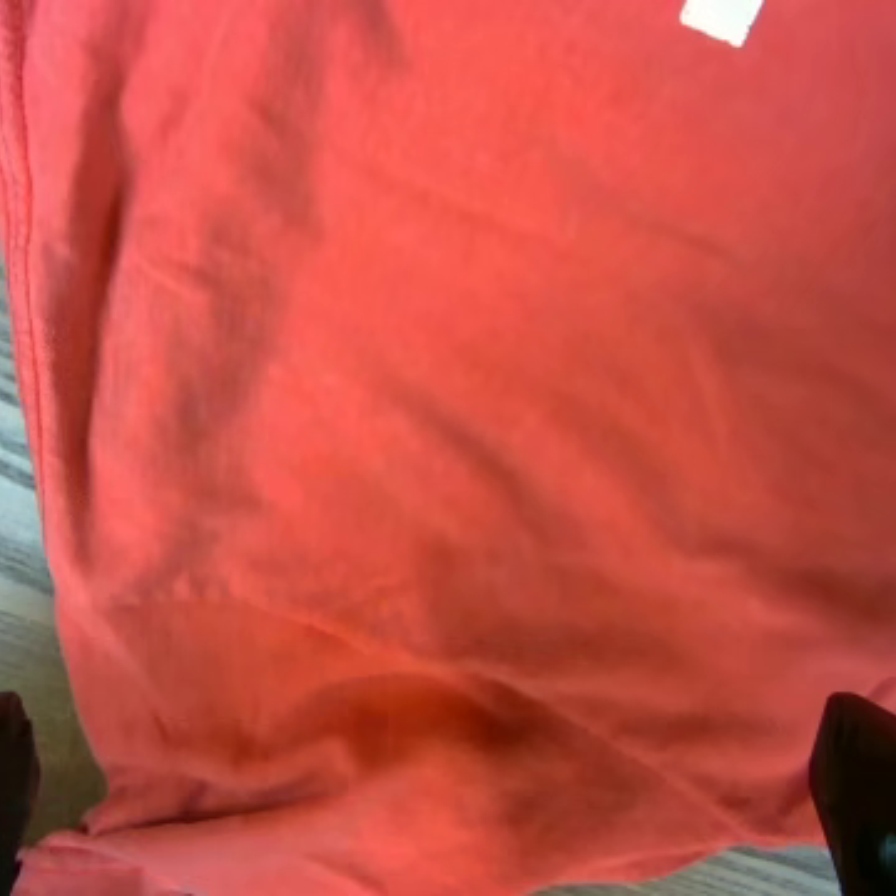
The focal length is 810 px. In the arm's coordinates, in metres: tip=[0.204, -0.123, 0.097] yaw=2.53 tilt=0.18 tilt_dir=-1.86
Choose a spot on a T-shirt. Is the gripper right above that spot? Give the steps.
T-shirt: pixel (623, 359)
Spot straight below the gripper: (452, 461)
Offset right in the picture ≈ 0.040 m
Offset up in the picture ≈ 0.026 m
Picture right, in the arm's axes = (cos(yaw), sin(yaw)) = (cos(2.53), sin(2.53)) = (-0.819, 0.574)
Picture up, in the arm's axes = (-sin(yaw), cos(yaw)) = (-0.574, -0.819)
Move = offset right × picture right + offset up × picture up = 0.040 × (-0.819, 0.574) + 0.026 × (-0.574, -0.819) = (-0.048, 0.002) m
Target = tip + move = (0.204, -0.123) + (-0.048, 0.002) = (0.156, -0.121) m
Distance to move = √((-0.048)² + 0.002²) = 0.048 m
Lined up (within 0.02 m)? 0.048 ≥ 0.02, so no
